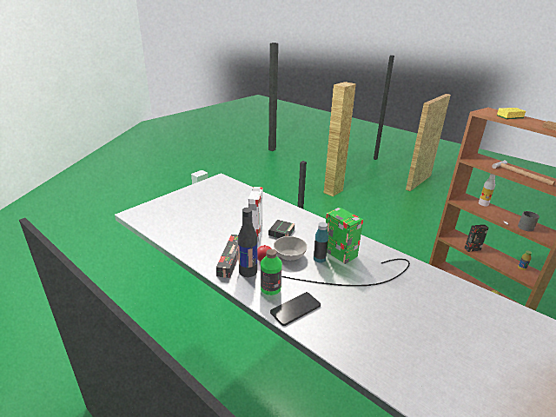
How far is the box @ x=343, y=234 from me, looking through this camera (metres)?
Answer: About 1.26 meters from the camera.
If I'm looking through this camera, how far away is the bottle @ x=271, y=273 (metres)?
Answer: The depth is 1.12 meters.
Give me the range from the camera to the phone @ x=294, y=308. (in metres)
Answer: It's about 1.10 meters away.
From this vantage point, how far off is the surface at x=332, y=231 (metres)?
Answer: Maybe 1.30 meters.
Distance of the surface at x=13, y=388 from the lens (metres)?
Answer: 1.88 meters, roughly.
What's the straight distance from the box @ x=343, y=234 over to the phone @ x=294, y=308 (metres)?
Answer: ~0.31 meters
I'm wondering how far the bottle @ x=271, y=273 is from the surface at x=280, y=328. (in metres)
Answer: It comes to 0.16 meters.
